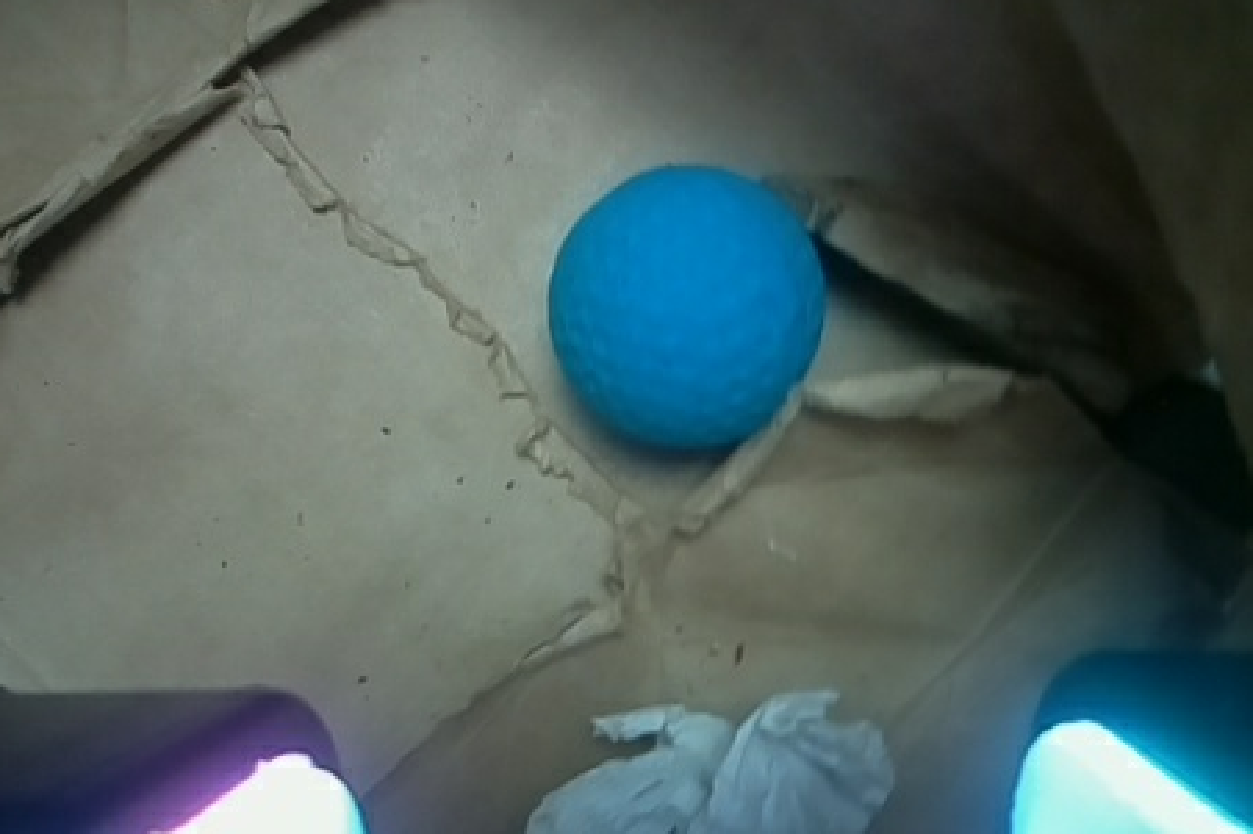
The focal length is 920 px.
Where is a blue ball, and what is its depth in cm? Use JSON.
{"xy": [688, 286], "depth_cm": 11.7}
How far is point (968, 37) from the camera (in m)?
0.137
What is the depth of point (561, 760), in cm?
14.1
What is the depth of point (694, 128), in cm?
15.4
